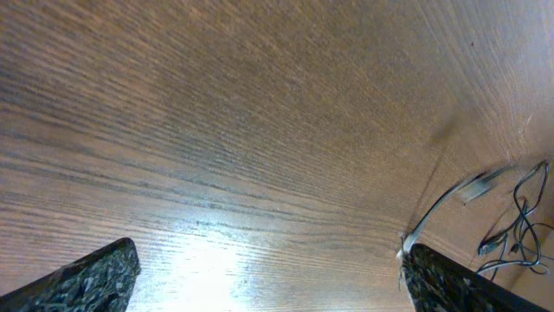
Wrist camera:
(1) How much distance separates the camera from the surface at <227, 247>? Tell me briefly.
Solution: The surface at <227, 247> is at a depth of 16 cm.
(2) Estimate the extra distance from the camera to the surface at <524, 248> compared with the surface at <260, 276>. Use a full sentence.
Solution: The distance from the camera to the surface at <524, 248> minus the distance to the surface at <260, 276> comes out to 47 cm.
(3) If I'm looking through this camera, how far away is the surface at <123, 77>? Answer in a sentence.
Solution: Along the camera's viewing axis, the surface at <123, 77> is 10 cm out.
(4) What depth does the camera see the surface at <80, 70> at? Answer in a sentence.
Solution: From the lens, the surface at <80, 70> is about 10 cm away.
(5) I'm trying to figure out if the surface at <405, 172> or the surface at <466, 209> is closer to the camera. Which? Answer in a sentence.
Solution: Out of the surface at <405, 172> and the surface at <466, 209>, closest to the camera is the surface at <405, 172>.
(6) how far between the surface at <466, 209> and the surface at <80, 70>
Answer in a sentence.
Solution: In the real scene, the surface at <466, 209> and the surface at <80, 70> are separated by 41 cm, point to point.
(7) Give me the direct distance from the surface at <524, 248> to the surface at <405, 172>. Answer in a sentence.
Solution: A straight line from the surface at <524, 248> to the surface at <405, 172> would be 67 cm long.
